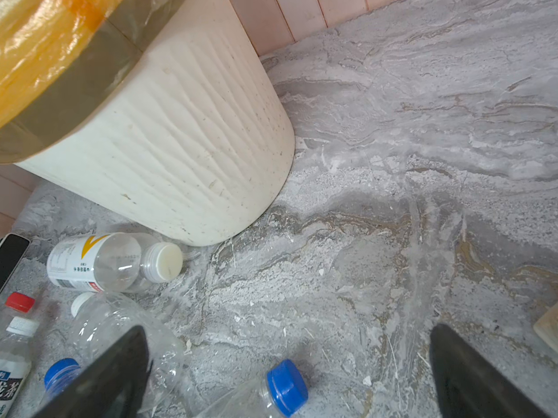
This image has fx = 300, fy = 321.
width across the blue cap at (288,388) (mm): 24
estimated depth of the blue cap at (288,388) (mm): 209
